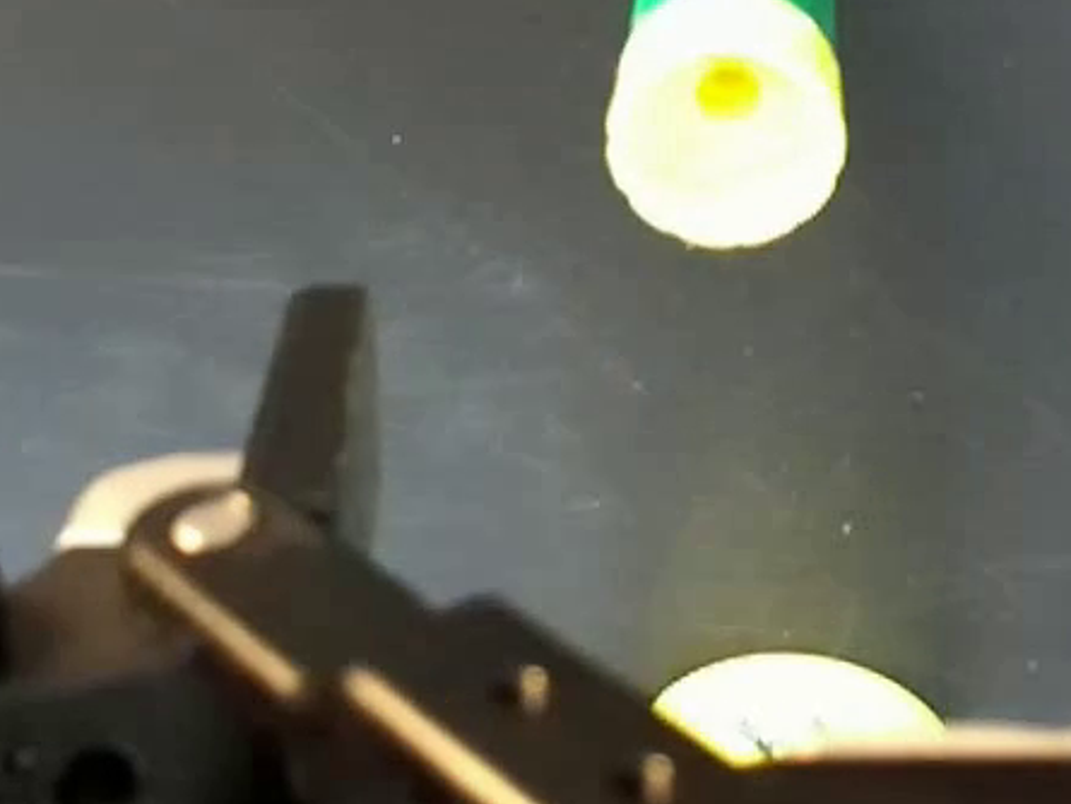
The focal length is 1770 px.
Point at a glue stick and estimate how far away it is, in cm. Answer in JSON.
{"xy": [730, 75], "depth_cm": 23.7}
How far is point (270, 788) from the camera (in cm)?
11.0
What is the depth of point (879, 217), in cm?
36.2
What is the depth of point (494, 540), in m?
0.418
